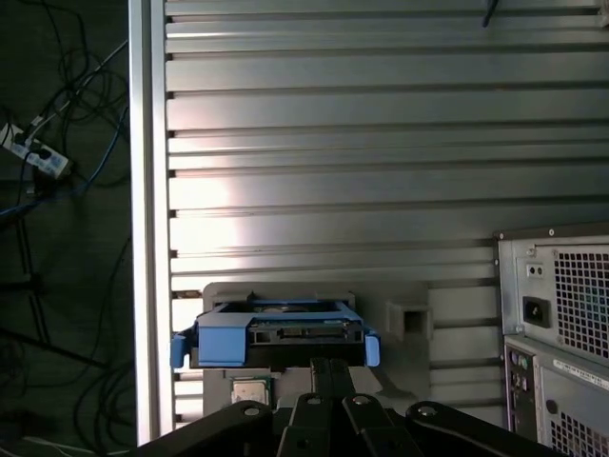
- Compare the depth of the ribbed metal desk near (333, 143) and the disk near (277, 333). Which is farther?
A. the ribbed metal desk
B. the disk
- A. the ribbed metal desk
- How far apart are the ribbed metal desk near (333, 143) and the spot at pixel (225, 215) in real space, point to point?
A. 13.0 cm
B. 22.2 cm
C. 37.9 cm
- A. 13.0 cm
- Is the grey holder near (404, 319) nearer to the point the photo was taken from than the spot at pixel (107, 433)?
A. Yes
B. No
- A. Yes
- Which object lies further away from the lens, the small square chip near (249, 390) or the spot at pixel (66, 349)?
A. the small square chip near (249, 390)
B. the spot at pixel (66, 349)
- B. the spot at pixel (66, 349)
